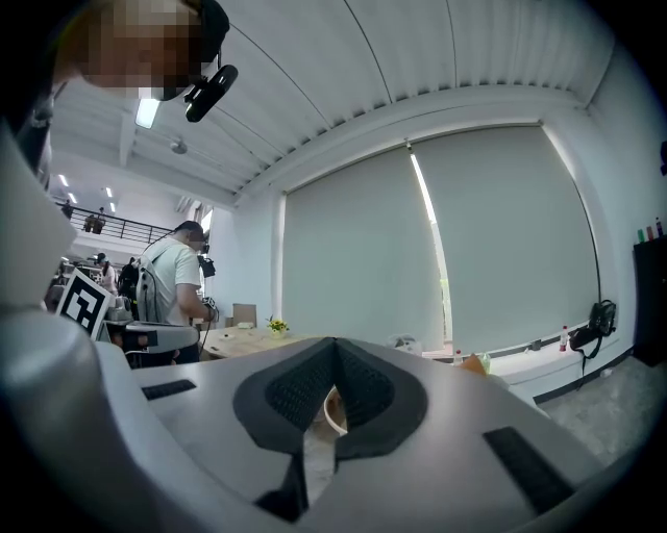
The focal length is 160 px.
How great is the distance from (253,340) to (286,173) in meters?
2.015

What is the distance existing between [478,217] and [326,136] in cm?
174.0

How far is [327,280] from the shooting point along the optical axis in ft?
5.402

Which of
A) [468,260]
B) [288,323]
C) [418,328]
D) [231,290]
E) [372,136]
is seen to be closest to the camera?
[468,260]

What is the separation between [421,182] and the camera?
1272mm

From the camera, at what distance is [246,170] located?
78.46 inches

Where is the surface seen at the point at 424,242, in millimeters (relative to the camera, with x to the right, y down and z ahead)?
(748, -175, 1239)

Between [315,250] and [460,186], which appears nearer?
[460,186]

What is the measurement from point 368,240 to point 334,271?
1.531 ft

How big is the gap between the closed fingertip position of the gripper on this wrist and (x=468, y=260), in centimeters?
139.2

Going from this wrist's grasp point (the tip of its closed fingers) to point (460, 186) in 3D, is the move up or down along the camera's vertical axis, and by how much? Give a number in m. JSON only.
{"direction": "up", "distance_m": 0.712}

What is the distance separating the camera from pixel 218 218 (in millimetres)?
2988

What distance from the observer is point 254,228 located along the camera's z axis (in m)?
2.106

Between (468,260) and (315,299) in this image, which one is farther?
(315,299)

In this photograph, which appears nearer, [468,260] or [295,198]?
[468,260]

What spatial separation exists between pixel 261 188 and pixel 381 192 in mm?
1796

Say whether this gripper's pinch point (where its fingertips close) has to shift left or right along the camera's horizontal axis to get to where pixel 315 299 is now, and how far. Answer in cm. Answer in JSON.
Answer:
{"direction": "left", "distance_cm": 23.1}

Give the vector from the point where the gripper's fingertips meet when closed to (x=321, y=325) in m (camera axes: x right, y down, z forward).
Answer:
(-0.160, 0.628, 1.526)

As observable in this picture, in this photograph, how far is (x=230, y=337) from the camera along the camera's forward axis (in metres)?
1.195

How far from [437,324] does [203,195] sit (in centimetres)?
354.7

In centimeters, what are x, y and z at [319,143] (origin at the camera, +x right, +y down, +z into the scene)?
(-20.2, -138.1, 156.1)

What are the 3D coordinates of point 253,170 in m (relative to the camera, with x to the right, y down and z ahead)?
(-1.254, -1.395, 2.019)

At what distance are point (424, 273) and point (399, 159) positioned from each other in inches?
45.86

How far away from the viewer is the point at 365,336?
1397mm

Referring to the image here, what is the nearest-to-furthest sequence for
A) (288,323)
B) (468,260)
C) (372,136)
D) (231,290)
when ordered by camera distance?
(468,260)
(372,136)
(288,323)
(231,290)

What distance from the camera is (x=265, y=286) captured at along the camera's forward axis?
1831mm

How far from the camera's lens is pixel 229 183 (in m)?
2.203
